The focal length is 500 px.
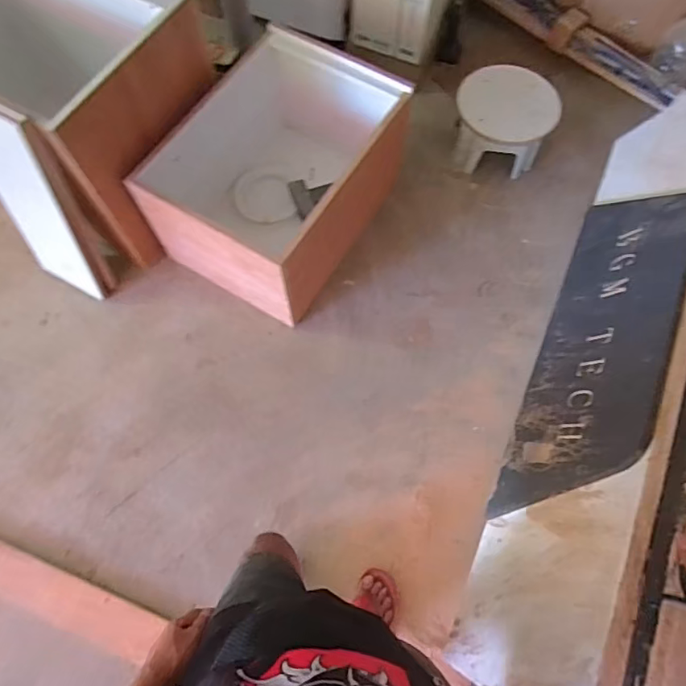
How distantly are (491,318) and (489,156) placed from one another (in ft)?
1.907

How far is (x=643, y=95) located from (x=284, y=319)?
1.448 m

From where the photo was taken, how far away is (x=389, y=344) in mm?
1538

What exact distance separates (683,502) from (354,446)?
0.809 meters

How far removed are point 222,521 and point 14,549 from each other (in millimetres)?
535

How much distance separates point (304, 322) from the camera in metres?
1.525

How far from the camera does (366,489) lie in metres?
1.354

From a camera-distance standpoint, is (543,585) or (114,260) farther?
(114,260)

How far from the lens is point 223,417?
55.75 inches

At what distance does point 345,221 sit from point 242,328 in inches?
17.71

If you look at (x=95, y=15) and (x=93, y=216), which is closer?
(x=93, y=216)

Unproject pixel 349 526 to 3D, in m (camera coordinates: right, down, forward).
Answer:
(0.018, 0.489, 1.323)

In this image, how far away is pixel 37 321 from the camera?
1522mm

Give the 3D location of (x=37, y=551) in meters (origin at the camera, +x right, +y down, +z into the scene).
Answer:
(-0.790, 0.538, 1.288)

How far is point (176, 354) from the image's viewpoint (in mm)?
1495

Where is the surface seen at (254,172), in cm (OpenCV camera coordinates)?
(-28.8, -55.5, 162.4)

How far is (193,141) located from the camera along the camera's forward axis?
145.5 cm

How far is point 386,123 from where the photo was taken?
143.1cm

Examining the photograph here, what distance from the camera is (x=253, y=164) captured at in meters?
1.617

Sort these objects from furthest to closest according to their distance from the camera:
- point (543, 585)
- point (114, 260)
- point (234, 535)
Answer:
point (114, 260), point (234, 535), point (543, 585)

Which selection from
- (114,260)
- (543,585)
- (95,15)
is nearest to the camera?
(543,585)

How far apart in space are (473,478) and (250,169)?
117.0cm

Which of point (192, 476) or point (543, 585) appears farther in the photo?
point (192, 476)
